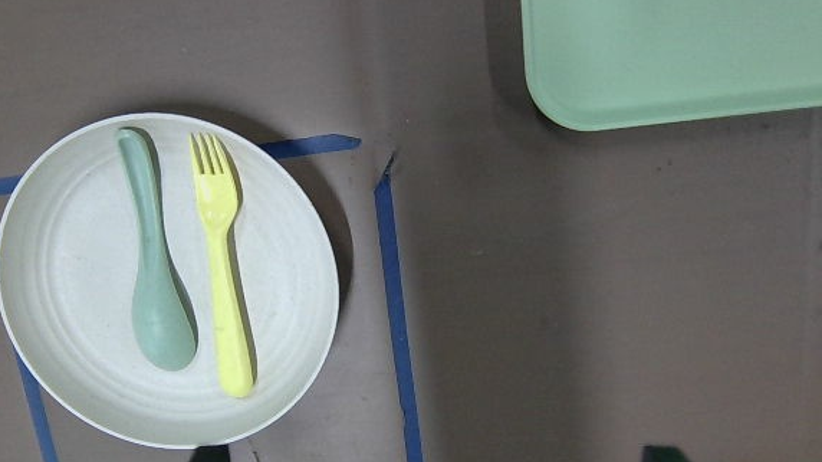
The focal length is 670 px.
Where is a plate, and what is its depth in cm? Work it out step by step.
Location: (66, 252)
Endpoints: (16, 190), (318, 371)
Span in the image = sqrt((318 - 16)^2 + (371 - 190)^2) = 352 px
Physical span ≈ 19.7 cm
Depth = focal length * physical span / span in the image = 670 * 19.7 / 352 = 37.5 cm
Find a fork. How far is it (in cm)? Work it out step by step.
Location: (213, 180)
Endpoints: (209, 135), (242, 396)
Span in the image = sqrt((242 - 209)^2 + (396 - 135)^2) = 263 px
Physical span ≈ 15.9 cm
Depth = focal length * physical span / span in the image = 670 * 15.9 / 263 = 40.5 cm
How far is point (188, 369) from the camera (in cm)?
42.7
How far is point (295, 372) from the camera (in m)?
0.41
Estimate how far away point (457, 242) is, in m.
0.39
